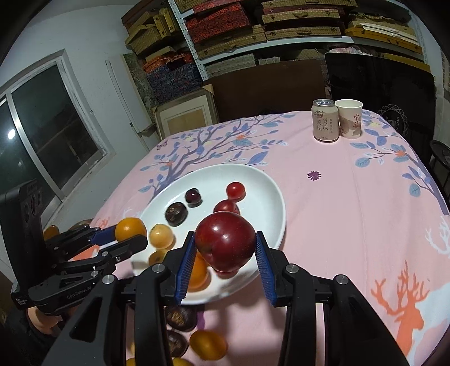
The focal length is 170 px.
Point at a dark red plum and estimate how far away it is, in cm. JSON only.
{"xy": [225, 241], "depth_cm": 9.9}
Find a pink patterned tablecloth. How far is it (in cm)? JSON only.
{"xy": [351, 211], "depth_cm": 20.5}
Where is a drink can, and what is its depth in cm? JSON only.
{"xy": [325, 120], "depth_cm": 31.0}
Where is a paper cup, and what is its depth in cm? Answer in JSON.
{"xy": [349, 118], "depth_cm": 29.0}
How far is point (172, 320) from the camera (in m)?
0.160
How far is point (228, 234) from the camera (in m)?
0.101
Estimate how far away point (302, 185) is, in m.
0.279
